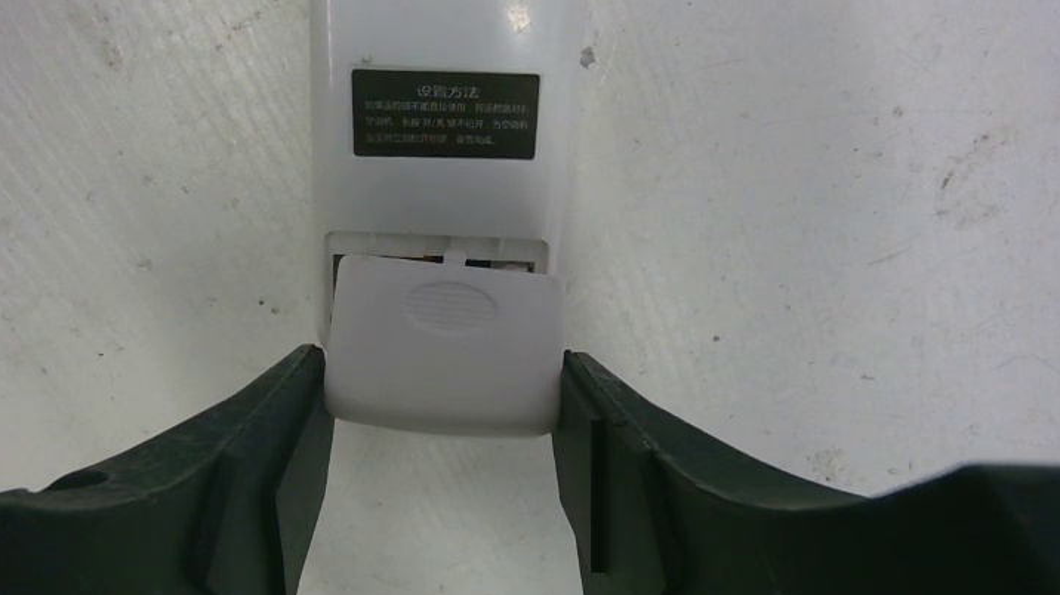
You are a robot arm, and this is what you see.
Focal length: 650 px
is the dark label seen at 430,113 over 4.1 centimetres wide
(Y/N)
N
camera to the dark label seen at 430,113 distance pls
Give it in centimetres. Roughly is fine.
Approximately 13 centimetres.
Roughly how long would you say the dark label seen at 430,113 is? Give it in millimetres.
Probably 37 millimetres.
